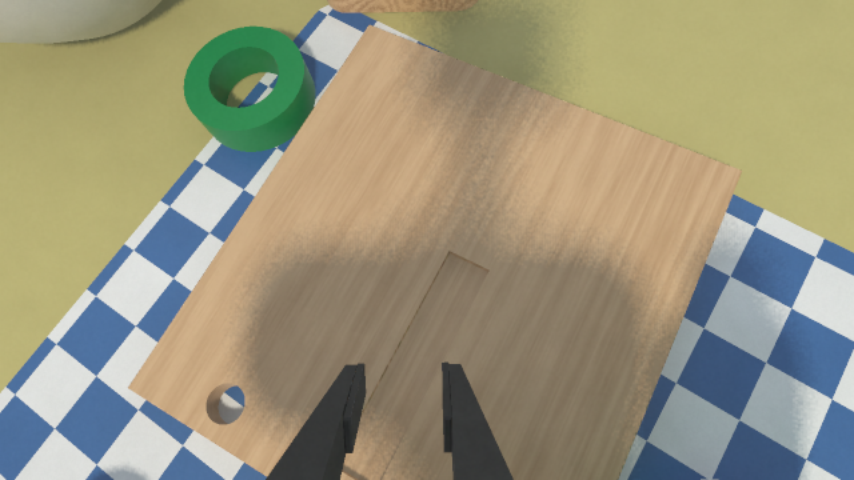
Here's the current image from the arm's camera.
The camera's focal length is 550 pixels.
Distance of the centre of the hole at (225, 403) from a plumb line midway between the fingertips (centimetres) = 7.2
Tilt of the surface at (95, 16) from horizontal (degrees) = 56
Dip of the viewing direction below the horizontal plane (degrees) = 70
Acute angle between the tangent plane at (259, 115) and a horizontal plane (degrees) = 0
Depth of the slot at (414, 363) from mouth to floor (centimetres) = 0.4
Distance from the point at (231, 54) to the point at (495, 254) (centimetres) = 15.2
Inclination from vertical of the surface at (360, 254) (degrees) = 90
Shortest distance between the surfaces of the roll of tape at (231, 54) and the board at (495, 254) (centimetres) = 0.5
